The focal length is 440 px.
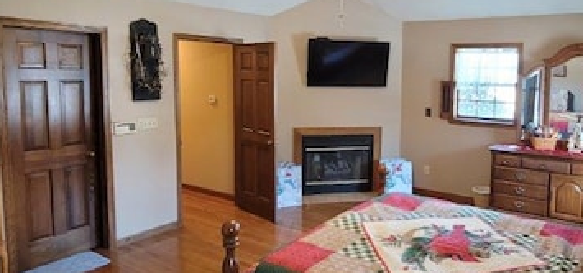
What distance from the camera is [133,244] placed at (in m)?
4.50

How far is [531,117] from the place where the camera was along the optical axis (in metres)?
4.48

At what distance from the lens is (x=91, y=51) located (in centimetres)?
422

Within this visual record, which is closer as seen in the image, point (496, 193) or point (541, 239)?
point (541, 239)

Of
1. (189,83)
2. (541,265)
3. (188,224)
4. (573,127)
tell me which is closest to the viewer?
(541,265)

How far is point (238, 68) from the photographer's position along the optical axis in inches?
205

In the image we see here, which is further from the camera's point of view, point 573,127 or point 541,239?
point 573,127

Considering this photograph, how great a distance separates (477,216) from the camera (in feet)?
8.79

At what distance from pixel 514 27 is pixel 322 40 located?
2239 millimetres

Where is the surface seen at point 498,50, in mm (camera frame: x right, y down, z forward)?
(2391, -996, 4700)

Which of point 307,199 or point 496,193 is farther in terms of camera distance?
point 307,199

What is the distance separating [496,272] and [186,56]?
494cm

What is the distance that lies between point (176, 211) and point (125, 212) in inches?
20.6

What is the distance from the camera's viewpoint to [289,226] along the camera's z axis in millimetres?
4772

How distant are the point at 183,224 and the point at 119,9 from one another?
221 cm

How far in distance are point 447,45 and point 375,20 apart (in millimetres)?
969

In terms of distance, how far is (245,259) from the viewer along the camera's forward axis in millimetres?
4018

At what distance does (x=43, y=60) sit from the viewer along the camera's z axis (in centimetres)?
396

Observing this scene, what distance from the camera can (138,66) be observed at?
4343 mm

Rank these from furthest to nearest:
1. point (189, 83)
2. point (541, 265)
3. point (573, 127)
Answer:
1. point (189, 83)
2. point (573, 127)
3. point (541, 265)

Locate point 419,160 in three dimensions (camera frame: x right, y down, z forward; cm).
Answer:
(169, 31, 557)

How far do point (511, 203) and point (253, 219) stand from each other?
279 centimetres

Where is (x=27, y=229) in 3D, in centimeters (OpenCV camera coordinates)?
(-206, 73, 403)
